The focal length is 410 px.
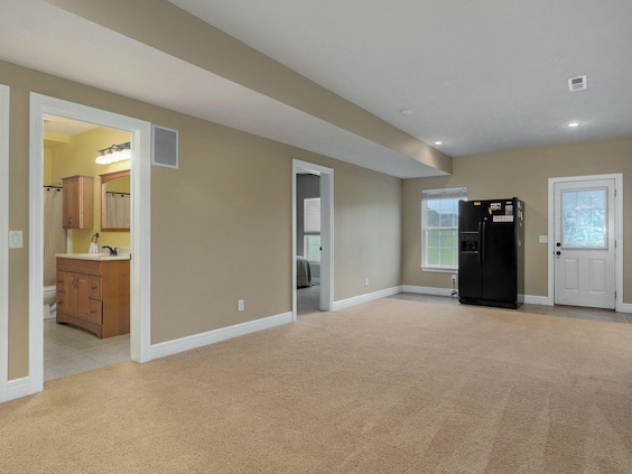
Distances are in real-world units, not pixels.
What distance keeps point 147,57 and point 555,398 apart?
11.8 feet

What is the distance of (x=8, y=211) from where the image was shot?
2882 mm

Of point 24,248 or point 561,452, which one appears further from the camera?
point 24,248

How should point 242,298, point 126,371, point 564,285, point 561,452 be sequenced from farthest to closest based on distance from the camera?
point 564,285 > point 242,298 > point 126,371 > point 561,452

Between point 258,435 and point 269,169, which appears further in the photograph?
point 269,169

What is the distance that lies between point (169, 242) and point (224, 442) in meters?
2.11

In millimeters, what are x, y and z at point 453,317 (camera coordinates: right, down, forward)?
(1865, 1095, 5524)

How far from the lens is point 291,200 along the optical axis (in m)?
5.34

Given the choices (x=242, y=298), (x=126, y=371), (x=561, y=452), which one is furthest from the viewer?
(x=242, y=298)

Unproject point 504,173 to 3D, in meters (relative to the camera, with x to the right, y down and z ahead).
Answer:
(3.19, -1.08, 6.84)

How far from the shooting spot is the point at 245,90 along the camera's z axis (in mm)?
3274

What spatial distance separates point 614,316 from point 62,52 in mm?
6804

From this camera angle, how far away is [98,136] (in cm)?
572

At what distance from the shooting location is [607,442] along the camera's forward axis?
2.24m

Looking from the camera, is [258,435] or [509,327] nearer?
[258,435]

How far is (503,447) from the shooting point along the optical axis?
220 cm

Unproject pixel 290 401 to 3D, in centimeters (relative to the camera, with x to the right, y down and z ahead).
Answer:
(-17, 113, 282)

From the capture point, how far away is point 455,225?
7.49 m

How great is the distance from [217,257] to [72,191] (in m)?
2.98

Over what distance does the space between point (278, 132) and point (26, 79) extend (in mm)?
2313

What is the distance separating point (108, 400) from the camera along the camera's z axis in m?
2.87

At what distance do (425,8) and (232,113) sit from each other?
6.50 ft

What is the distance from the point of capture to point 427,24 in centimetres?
285
